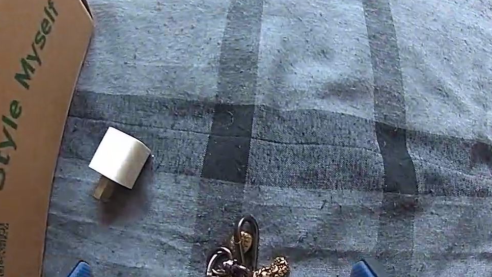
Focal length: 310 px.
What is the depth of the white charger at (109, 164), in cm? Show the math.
True size ~ 3.1 cm
Edge pixels: (93, 156), (136, 179)
Size in pixels = sqrt((136 - 93)**2 + (179 - 156)**2) = 49 px
Depth = focal length * true size / size in pixels = 310 * 3.1 / 49 = 19.6 cm
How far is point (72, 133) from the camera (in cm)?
21.0
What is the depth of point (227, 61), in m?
0.217
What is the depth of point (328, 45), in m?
0.218
